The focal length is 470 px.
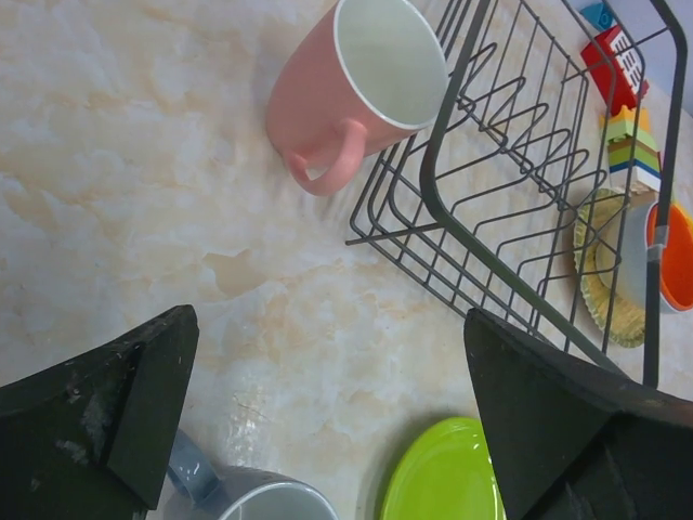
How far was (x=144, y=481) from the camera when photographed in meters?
0.11

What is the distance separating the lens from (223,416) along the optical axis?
0.882 ft

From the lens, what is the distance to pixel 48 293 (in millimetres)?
228

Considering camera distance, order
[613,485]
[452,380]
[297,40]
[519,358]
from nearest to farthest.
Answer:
[613,485] → [519,358] → [297,40] → [452,380]

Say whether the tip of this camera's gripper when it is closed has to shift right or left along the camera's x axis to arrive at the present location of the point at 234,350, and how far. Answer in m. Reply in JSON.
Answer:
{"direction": "left", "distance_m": 0.061}

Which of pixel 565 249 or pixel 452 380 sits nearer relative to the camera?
pixel 452 380

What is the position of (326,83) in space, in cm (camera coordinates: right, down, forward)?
(-1.1, -9.1, 24.2)

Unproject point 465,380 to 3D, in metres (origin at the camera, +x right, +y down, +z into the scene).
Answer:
(0.097, 0.100, 0.390)

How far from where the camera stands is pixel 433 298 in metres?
0.39

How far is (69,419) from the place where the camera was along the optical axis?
0.08 metres

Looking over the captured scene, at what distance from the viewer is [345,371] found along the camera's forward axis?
12.74 inches

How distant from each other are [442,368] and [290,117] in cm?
22.6

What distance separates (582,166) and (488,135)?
137 millimetres

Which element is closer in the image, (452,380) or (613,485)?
(613,485)

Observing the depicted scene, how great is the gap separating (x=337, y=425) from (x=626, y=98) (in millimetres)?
572

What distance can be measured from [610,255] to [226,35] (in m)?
0.42

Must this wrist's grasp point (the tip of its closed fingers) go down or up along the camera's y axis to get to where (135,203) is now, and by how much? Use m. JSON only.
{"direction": "up", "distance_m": 0.052}

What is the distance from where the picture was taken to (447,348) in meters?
0.38

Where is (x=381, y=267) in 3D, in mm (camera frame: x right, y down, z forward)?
(26, 5, 358)

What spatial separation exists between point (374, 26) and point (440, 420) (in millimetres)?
284

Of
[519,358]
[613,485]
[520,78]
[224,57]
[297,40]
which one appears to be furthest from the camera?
[520,78]

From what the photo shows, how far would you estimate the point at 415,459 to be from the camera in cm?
32.8

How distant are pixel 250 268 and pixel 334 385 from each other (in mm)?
97

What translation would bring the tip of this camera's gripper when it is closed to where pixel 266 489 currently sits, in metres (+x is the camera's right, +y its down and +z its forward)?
(-0.026, 0.074, 0.039)

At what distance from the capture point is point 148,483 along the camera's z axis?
0.11 m

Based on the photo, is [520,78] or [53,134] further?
[520,78]

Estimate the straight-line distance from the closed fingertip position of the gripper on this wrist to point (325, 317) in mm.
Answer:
173
